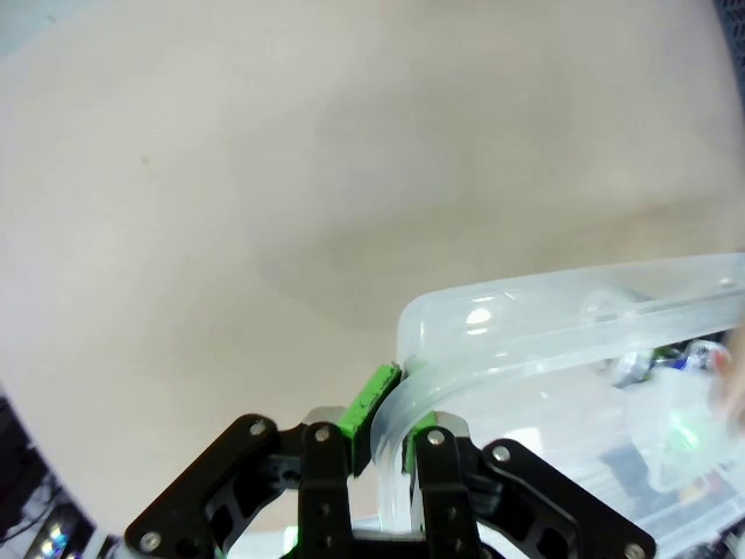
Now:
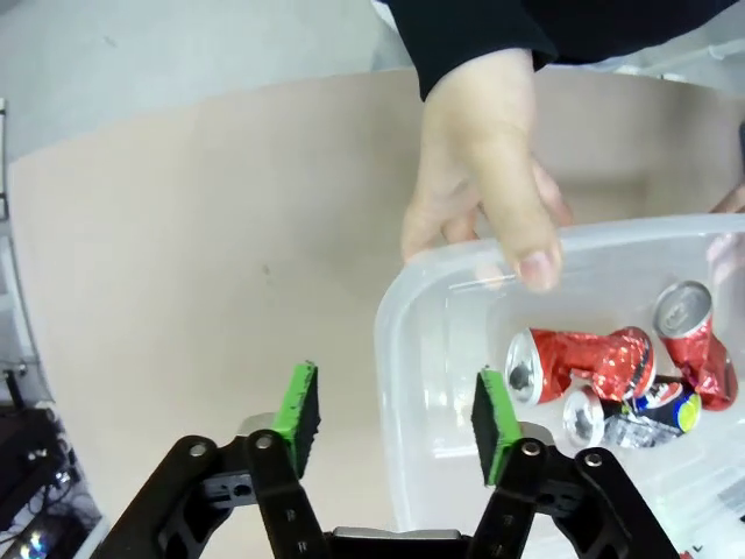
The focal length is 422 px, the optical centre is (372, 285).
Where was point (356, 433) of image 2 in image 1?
[272, 341]
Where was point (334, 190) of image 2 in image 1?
[201, 59]
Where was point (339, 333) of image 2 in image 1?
[228, 219]
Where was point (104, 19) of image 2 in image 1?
[41, 0]
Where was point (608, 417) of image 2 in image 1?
moved
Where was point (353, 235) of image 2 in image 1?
[226, 103]
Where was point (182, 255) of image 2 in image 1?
[65, 169]
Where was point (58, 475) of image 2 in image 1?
hidden
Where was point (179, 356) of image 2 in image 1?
[78, 280]
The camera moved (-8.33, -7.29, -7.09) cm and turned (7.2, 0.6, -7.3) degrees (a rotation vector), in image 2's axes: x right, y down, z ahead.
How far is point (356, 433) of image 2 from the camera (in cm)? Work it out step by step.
Match in image 1: (272, 341)
Lens distortion: small
Corrected for the turn = (272, 341) rotated by (-7.2, -0.6, 7.3) degrees = (255, 382)
Parallax in x = 255 - 356 = -101 px
Pixels from centre = 255 - 372 = -117 px
Depth = (focal length * move right - pixels from centre * move ahead) / parallax = (422 * (-8.33) - (-117) * (-7.09)) / (-101) = (-3515.26 - 829.53) / (-101) = -4344.79 / (-101) = 43.0 cm
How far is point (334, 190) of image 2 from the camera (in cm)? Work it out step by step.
Match in image 1: (201, 59)
Lens distortion: too large to triangulate
Depth by eye ~ 37.4 cm
